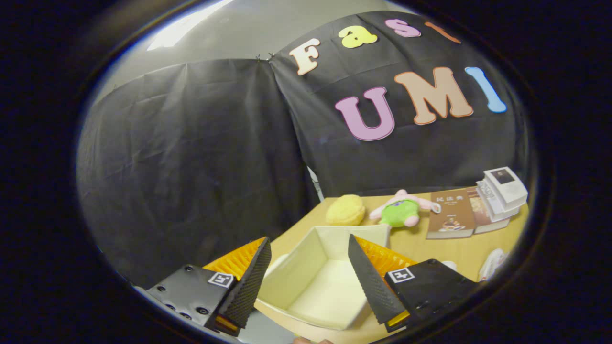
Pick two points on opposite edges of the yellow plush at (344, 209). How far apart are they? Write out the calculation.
Actual size ≈ 14.7 cm
Opposite edges: (328, 209), (365, 209)
Size in the image = 365 − 328 = 37 px
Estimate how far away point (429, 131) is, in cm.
57.7
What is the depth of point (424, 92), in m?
0.491
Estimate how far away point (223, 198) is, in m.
0.640
